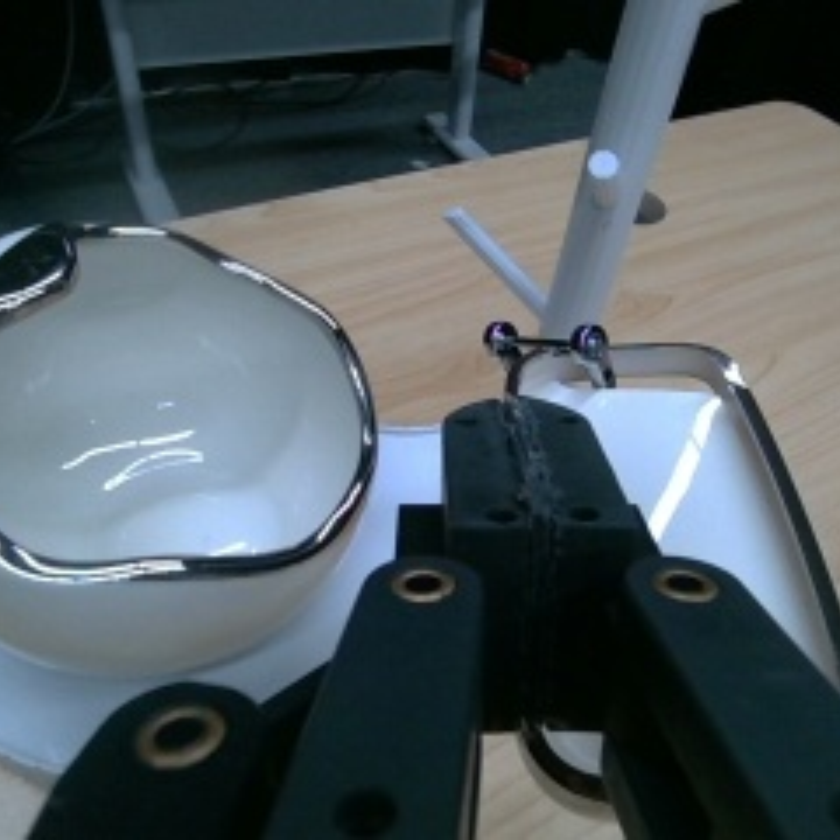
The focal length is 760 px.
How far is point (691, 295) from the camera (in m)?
0.428
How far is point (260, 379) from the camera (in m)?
0.270
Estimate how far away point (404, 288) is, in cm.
40.7
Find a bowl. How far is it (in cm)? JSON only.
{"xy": [127, 428], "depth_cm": 26.2}
